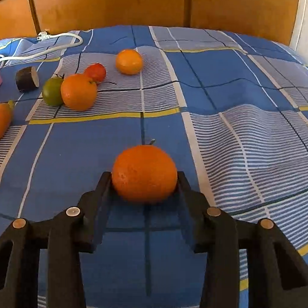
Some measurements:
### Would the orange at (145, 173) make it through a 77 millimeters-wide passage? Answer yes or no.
Yes.

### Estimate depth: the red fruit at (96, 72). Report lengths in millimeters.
Roughly 211 millimeters.

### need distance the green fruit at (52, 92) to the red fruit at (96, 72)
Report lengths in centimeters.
approx 5.8 centimeters

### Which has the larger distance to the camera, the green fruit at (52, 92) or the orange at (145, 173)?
The green fruit, by depth.

